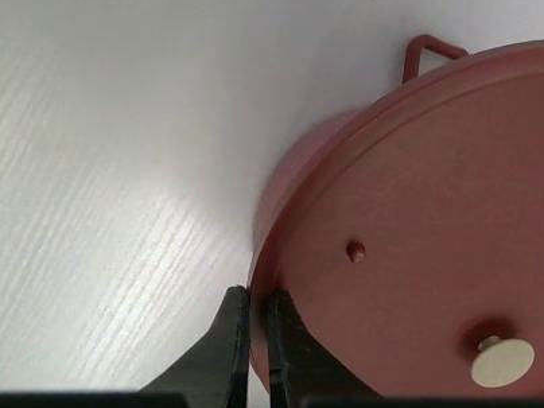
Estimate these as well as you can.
Distance of the spot at pixel (90, 142) from the lens?
253 millimetres
Please report the distance between the lens and the spot at pixel (63, 315).
269 millimetres
Which is the closer of the two, the spot at pixel (198, 353) or the spot at pixel (263, 182)?
The spot at pixel (198, 353)
please estimate depth for the spot at pixel (166, 86)
256 millimetres
